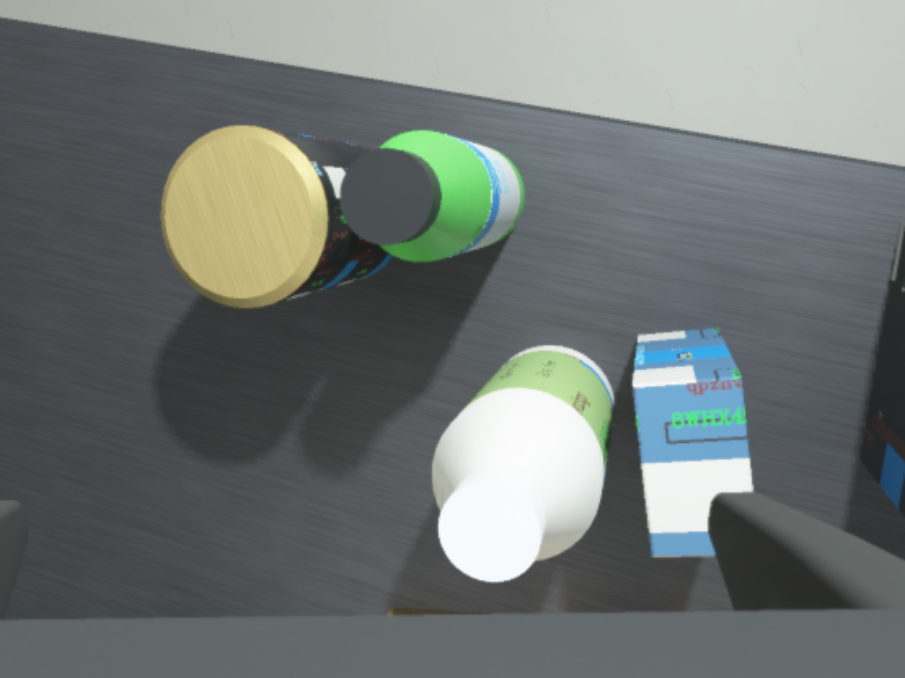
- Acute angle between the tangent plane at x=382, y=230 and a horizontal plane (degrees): 0°
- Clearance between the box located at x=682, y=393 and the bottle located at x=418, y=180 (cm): 7 centimetres
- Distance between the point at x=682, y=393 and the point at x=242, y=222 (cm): 16 centimetres
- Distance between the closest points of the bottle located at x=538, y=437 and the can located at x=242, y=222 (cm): 7 centimetres
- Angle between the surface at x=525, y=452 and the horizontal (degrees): 64°
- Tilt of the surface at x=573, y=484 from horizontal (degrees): 64°
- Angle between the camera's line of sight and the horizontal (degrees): 75°
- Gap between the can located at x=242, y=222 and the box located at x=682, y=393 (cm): 12 centimetres
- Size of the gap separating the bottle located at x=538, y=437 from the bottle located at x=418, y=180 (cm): 5 centimetres
